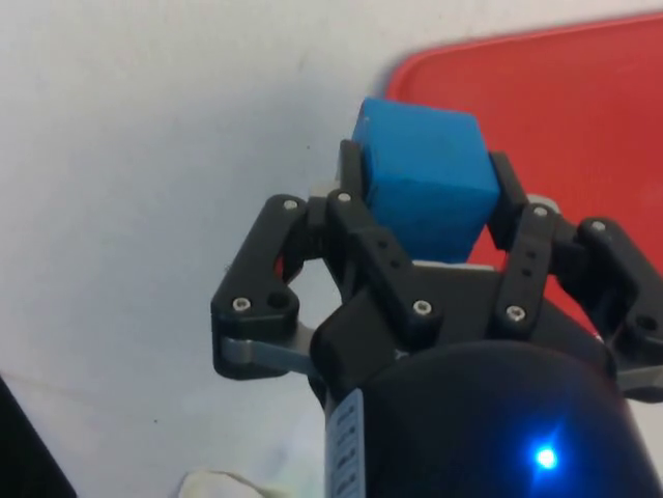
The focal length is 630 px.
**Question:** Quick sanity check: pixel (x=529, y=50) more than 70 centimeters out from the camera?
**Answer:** Nope

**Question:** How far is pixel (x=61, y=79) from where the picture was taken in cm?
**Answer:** ~39.1 centimeters

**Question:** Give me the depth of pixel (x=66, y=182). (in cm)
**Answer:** ~43.9 centimeters

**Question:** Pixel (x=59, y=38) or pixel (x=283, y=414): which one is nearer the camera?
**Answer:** Pixel (x=59, y=38)

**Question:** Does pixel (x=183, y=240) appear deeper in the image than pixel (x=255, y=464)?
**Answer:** Nope

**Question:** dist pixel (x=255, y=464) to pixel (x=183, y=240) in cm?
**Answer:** ~29.3 centimeters

